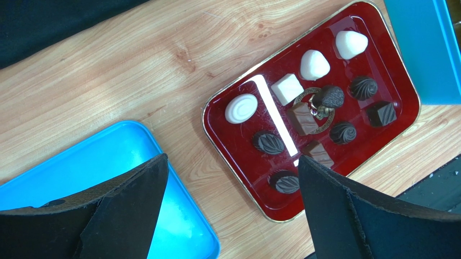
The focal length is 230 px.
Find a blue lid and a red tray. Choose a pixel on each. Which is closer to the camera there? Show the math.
Blue lid: pixel (420, 17), depth ≈ 25.6 cm
Red tray: pixel (376, 64), depth ≈ 28.5 cm
Comparison: 25.6 < 28.5
Closer to the camera: blue lid
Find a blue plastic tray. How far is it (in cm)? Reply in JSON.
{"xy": [122, 146], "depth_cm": 23.9}
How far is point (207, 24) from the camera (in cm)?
24.5
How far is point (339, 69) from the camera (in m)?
0.278
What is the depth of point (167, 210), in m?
0.255
